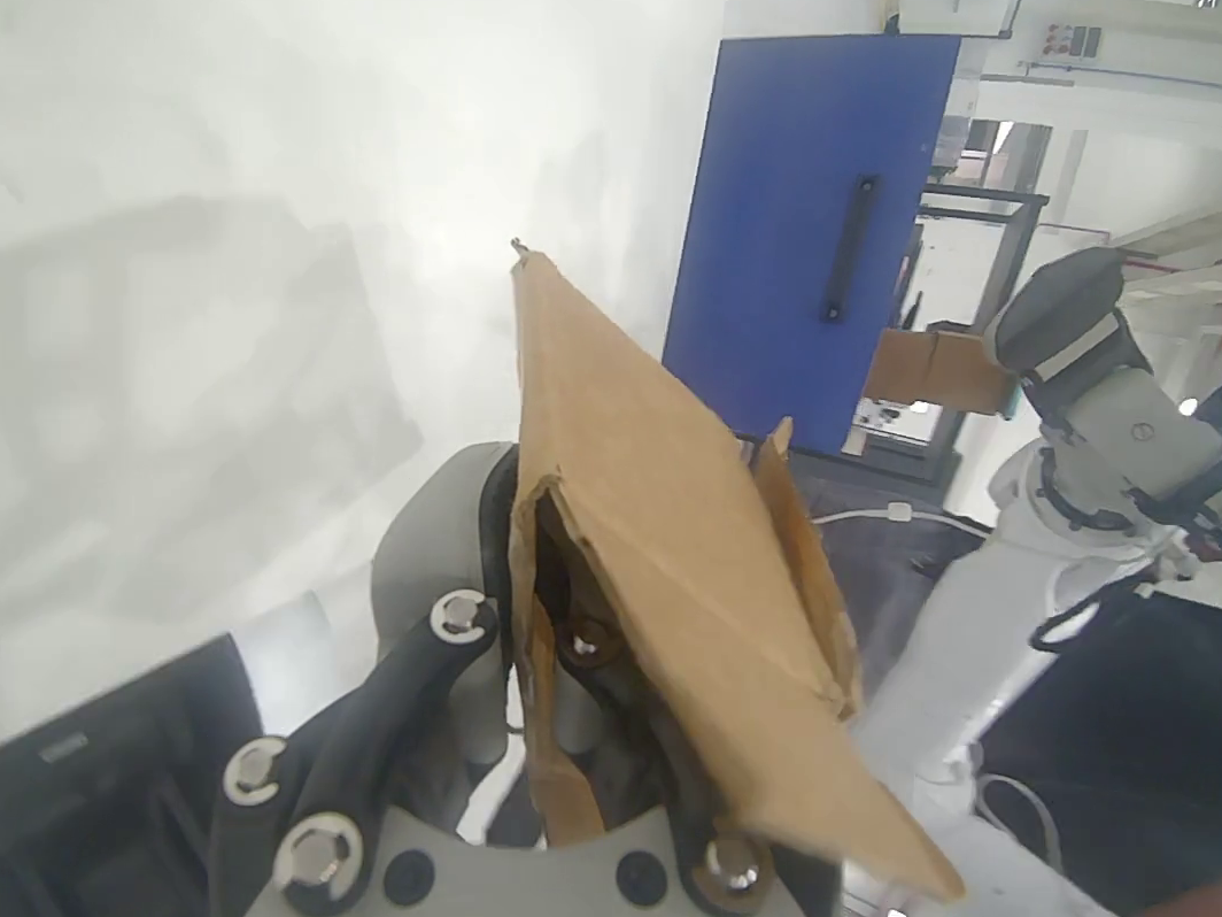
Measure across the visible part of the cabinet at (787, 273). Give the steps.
Physical span ≈ 40.0 cm
Opposite edges: (751, 433), (842, 35)
Span in the image = √((842 − 751)² + (433 − 35)²) = 408 px
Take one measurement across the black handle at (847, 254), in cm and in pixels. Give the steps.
Physical span ≈ 14.1 cm
Opposite edges: (829, 321), (870, 174)
Span in the image = √((870 − 829)² + (321 − 174)²) = 153 px
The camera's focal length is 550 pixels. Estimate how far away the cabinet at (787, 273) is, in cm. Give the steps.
Distance = focal length × physical span / span in the image = 550 × 40.0 / 408 = 53.9 cm
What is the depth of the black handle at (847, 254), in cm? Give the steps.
Distance = focal length × physical span / span in the image = 550 × 14.1 / 153 = 50.7 cm
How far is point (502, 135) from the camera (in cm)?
27.1
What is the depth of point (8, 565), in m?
0.15
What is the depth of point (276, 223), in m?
0.19
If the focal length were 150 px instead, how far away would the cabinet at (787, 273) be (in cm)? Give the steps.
Distance = focal length × physical span / span in the image = 150 × 40.0 / 408 = 14.7 cm
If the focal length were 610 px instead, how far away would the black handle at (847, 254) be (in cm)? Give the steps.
Distance = focal length × physical span / span in the image = 610 × 14.1 / 153 = 56.2 cm
